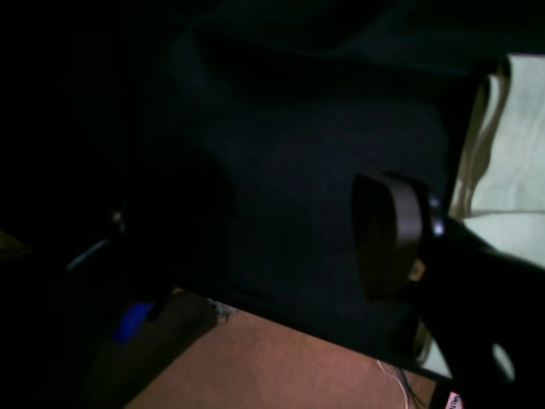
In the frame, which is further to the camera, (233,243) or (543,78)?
(233,243)

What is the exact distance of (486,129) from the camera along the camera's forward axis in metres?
0.165

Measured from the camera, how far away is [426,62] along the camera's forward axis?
0.176m

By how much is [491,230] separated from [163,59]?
0.765 feet

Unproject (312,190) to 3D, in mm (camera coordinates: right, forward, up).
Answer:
(27, 207, 10)

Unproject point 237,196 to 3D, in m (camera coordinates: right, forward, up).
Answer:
(-0.025, 0.225, 0.006)

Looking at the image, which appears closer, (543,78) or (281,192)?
(543,78)

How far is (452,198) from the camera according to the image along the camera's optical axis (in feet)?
0.592

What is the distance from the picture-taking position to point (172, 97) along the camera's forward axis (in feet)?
0.716

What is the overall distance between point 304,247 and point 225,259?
0.062m

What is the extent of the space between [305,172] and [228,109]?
6.9cm

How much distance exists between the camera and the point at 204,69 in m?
0.210

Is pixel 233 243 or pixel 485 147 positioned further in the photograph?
pixel 233 243

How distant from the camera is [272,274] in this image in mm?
223

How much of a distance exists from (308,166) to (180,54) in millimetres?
116

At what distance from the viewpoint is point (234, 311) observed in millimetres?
1078

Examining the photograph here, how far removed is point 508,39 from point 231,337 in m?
1.115

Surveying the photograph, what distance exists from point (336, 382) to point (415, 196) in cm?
109.4

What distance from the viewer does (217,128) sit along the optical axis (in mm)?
218

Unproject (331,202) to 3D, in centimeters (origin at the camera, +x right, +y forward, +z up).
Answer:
(3.9, 20.4, 0.1)

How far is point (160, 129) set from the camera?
226 millimetres
